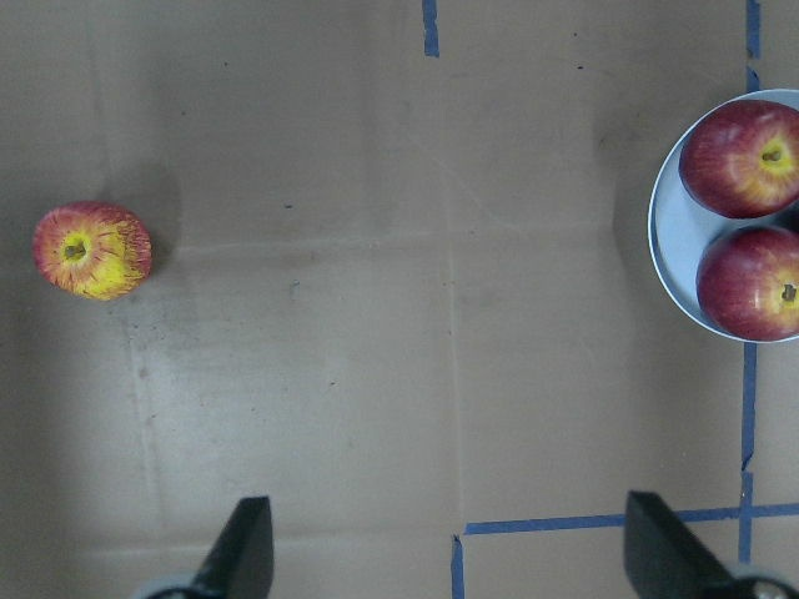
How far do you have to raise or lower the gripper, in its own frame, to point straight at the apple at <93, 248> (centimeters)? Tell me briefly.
6.9 cm up.

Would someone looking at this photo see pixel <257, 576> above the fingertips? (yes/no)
No.

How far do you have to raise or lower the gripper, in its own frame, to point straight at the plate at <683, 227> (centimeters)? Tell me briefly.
8.4 cm up.

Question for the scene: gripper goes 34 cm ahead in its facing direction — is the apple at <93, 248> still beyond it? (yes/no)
No

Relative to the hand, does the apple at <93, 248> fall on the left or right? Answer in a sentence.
For the apple at <93, 248>, it's left.

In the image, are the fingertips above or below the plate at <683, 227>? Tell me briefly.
In the image, the fingertips are below the plate at <683, 227>.

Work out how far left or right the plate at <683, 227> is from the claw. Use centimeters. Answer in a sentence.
My estimate is 19.4 cm to the right.

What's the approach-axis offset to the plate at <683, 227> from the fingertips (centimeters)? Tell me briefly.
Still 28.1 cm.

